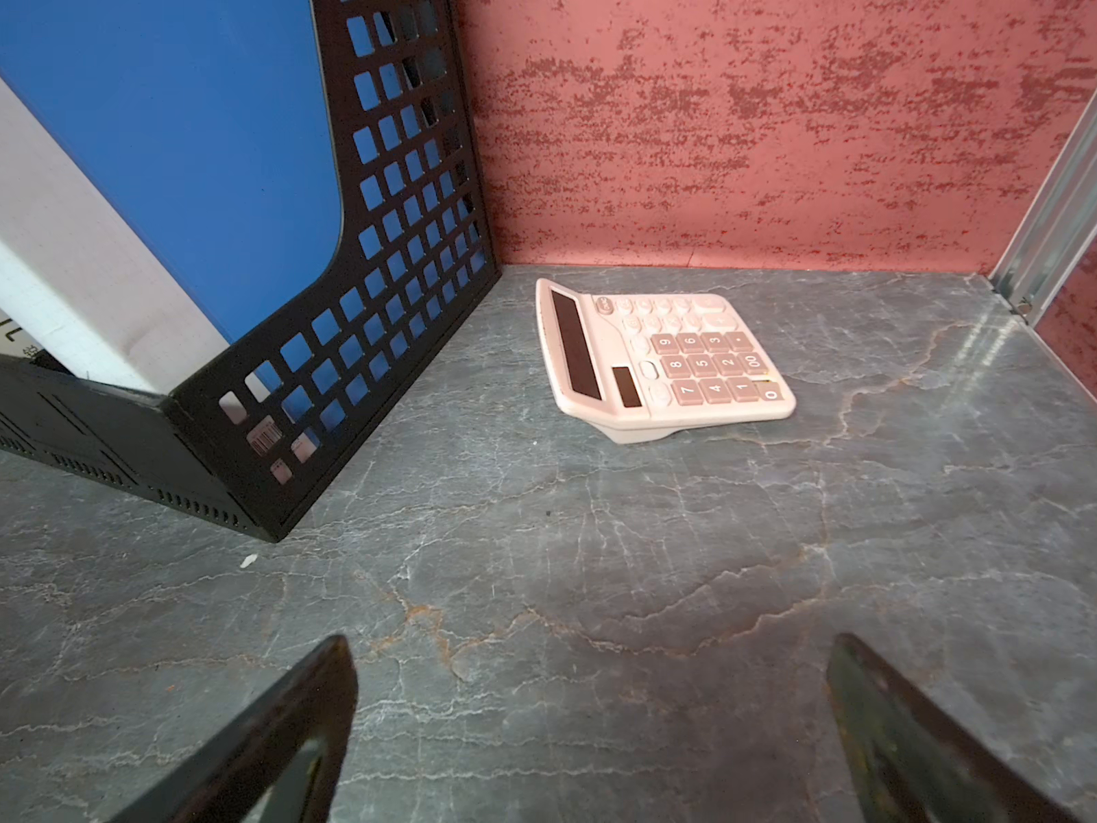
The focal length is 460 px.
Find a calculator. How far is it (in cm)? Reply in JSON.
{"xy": [658, 364], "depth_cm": 28.2}
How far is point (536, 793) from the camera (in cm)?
16.0
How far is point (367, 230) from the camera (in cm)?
27.0
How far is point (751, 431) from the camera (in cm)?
27.2
